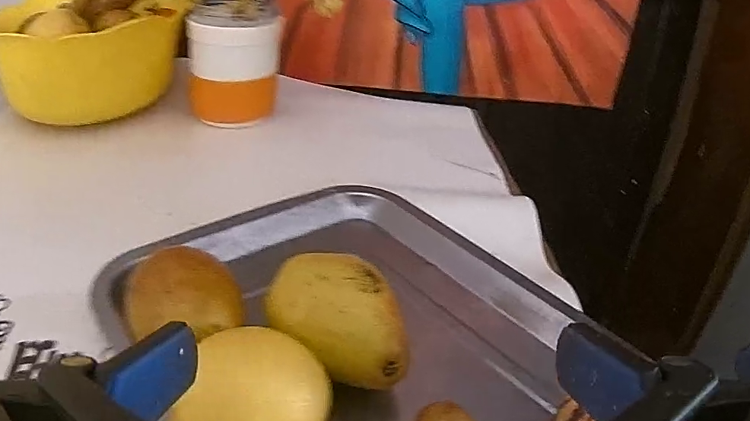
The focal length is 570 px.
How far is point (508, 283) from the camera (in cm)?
29.2
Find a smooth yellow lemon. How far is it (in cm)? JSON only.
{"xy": [251, 396], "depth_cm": 18.0}
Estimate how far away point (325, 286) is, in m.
0.226
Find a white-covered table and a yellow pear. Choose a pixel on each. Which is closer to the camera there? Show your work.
White-covered table: pixel (53, 212), depth ~ 33.2 cm
Yellow pear: pixel (336, 320), depth ~ 21.9 cm
Depths: 21.9 < 33.2
Closer to the camera: yellow pear
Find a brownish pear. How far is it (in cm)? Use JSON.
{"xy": [180, 292], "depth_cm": 21.9}
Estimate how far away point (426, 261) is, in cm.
32.4
